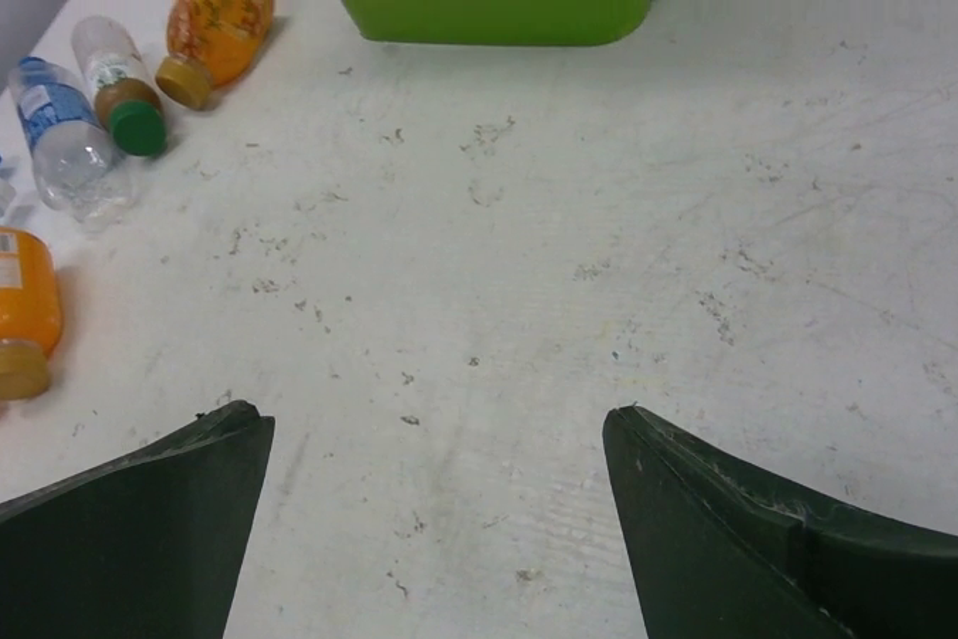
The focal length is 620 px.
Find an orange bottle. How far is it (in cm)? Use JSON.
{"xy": [6, 313], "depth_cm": 40.0}
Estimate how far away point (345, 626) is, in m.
0.28
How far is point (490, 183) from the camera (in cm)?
37.5
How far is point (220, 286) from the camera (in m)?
0.41
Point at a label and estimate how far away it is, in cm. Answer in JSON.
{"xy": [114, 67], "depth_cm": 49.5}
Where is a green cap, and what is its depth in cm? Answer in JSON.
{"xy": [135, 119], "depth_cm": 47.4}
